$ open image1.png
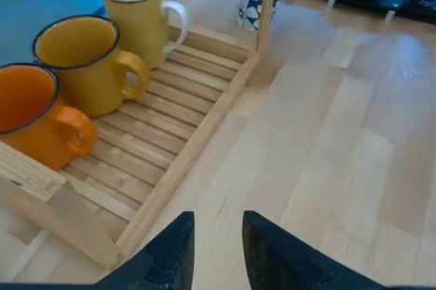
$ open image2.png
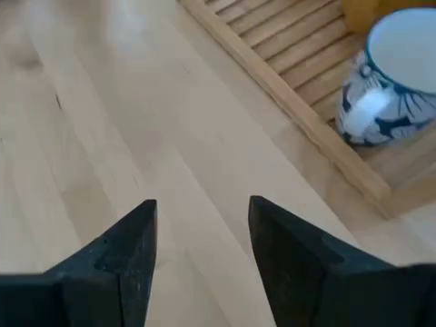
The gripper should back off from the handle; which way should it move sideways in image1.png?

Right.

